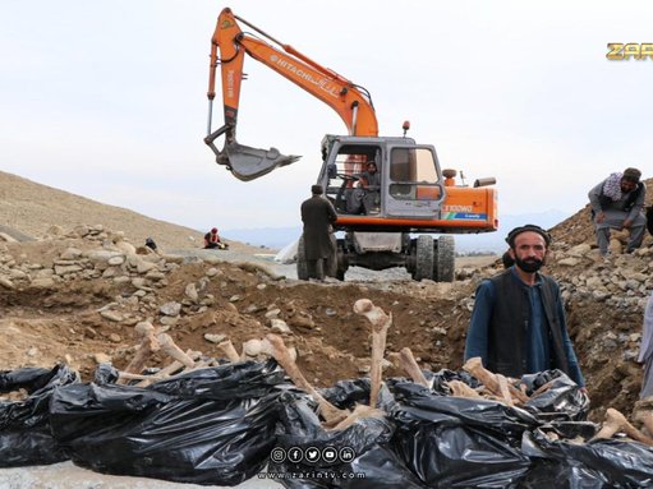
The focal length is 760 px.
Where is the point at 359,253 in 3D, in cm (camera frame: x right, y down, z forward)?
(49, 13, 1124)

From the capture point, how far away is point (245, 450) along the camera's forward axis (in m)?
2.91

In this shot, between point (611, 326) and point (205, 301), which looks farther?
point (205, 301)

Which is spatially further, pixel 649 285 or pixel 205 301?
pixel 205 301

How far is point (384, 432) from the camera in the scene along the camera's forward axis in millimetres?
2796

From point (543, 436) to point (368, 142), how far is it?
819 centimetres

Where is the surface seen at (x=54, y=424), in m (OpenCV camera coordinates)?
(-1.09, 0.72, 3.01)

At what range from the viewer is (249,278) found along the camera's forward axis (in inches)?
407

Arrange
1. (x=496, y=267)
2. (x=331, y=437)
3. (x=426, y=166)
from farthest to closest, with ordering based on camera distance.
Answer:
(x=496, y=267) > (x=426, y=166) > (x=331, y=437)

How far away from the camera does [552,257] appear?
10.0 meters

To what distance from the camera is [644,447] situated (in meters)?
2.68

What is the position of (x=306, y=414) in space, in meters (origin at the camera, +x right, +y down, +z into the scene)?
(-0.08, 0.66, 2.95)

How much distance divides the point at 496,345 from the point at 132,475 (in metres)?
1.96

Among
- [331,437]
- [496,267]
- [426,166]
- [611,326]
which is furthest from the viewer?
[496,267]

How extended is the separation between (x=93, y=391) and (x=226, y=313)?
17.6 feet

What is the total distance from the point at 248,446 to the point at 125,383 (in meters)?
0.80

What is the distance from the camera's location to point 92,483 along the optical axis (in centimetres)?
289

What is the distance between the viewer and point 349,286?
9.82 meters

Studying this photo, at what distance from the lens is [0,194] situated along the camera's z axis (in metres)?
31.0

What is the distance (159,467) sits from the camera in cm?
290

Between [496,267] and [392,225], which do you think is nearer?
[392,225]

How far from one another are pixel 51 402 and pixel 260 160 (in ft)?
28.4

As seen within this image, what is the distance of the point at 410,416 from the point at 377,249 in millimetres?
8454
